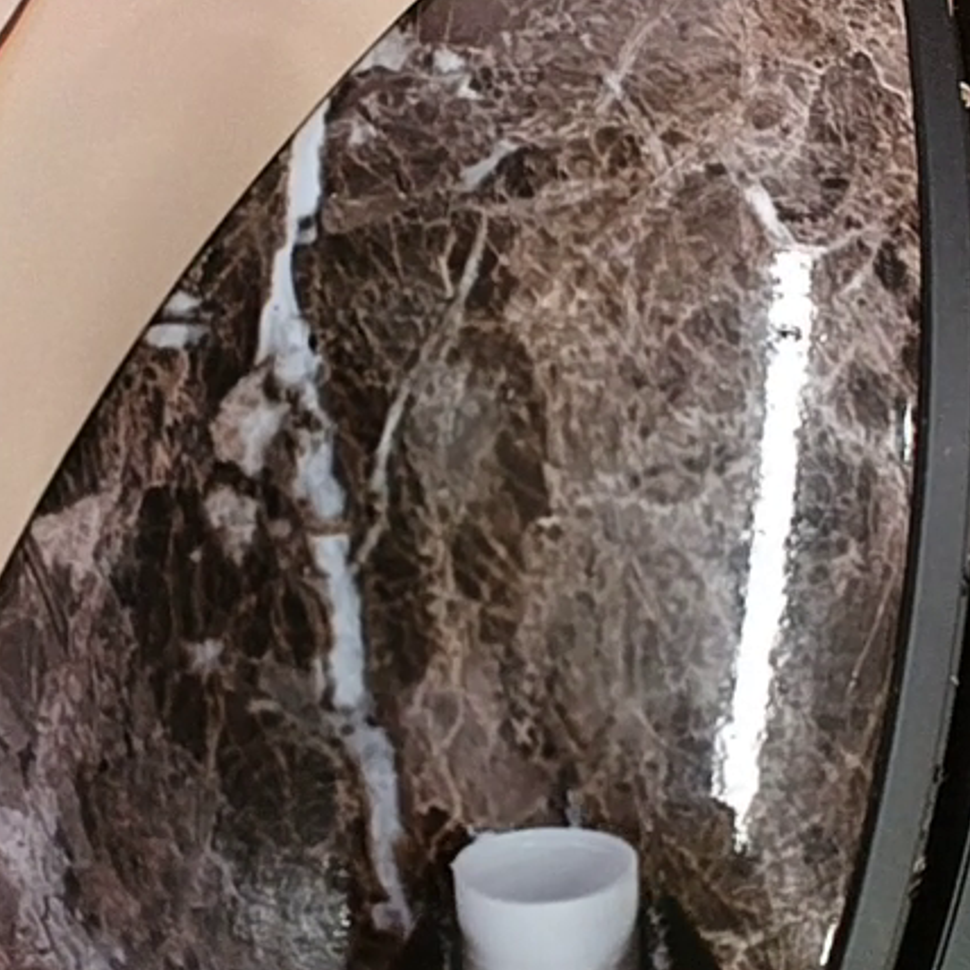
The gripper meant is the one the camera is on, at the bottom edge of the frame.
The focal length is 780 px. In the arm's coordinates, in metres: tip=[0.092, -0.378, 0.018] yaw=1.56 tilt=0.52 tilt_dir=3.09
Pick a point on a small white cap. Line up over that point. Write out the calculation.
Small white cap: pixel (547, 898)
Spot straight below the gripper: (554, 929)
Error right in the picture ≈ -0.001 m
Error up in the picture ≈ 0.012 m
Picture right, in the arm's axes = (cos(yaw), sin(yaw)) = (cos(1.56), sin(1.56)) = (0.011, 1.000)
Picture up, in the arm's axes = (-sin(yaw), cos(yaw)) = (-1.000, 0.011)
Move = error right * picture right + error up * picture up = -0.001 * (0.011, 1.000) + 0.012 * (-1.000, 0.011) = (-0.012, -0.001) m
New position = tip + move = (0.092, -0.378) + (-0.012, -0.001) = (0.080, -0.379) m
Length of the move = sqrt((-0.012)^2 + (-0.001)^2) = 0.012 m
Lined up already (within 0.02 m)? 0.012 < 0.02, so yes
